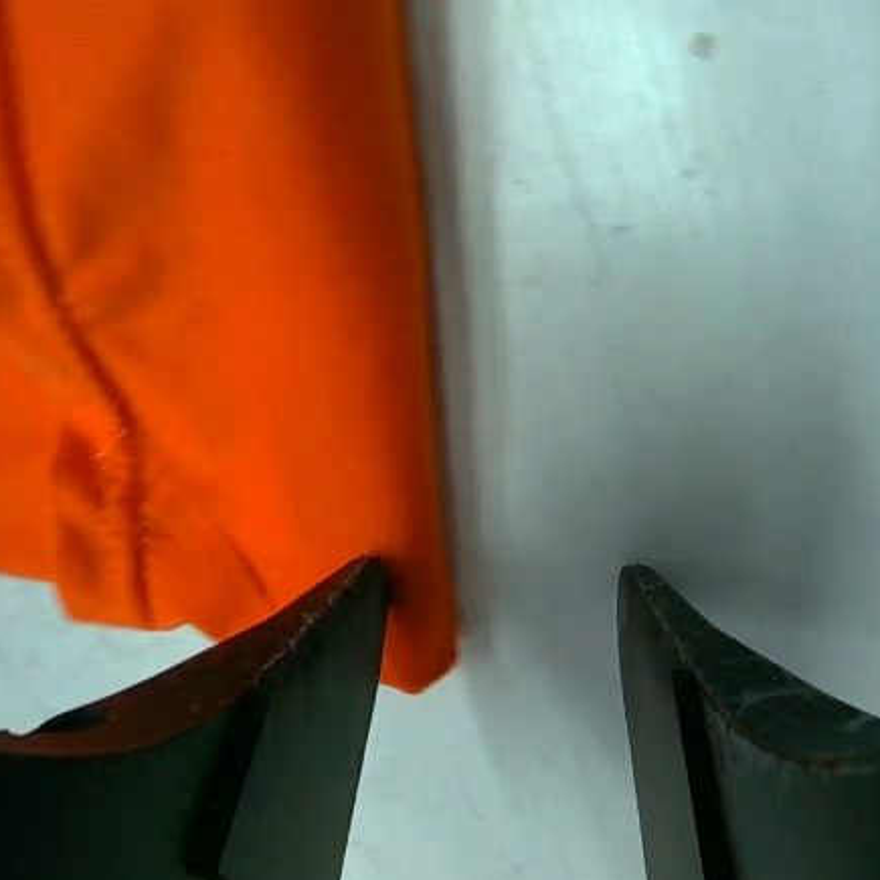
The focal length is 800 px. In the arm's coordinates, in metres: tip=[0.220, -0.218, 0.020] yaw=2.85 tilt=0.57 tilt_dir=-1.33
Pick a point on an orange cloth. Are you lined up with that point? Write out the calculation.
Orange cloth: pixel (166, 395)
Where the gripper would land: (515, 559)
Error right in the image ≈ -0.060 m
Error up in the image ≈ 0.033 m
Image right, in the arm's axes = (cos(yaw), sin(yaw)) = (cos(2.85), sin(2.85)) = (-0.958, 0.287)
Image up, in the arm's axes = (-sin(yaw), cos(yaw)) = (-0.287, -0.958)
Move = error right · image right + error up · image up = -0.060 · (-0.958, 0.287) + 0.033 · (-0.287, -0.958) = (0.048, -0.049) m
New position = tip + move = (0.220, -0.218) + (0.048, -0.049) = (0.268, -0.267) m
Distance to move = √(0.048² + (-0.049)²) = 0.069 m
Lined up (within 0.02 m)? 0.069 ≥ 0.02, so no
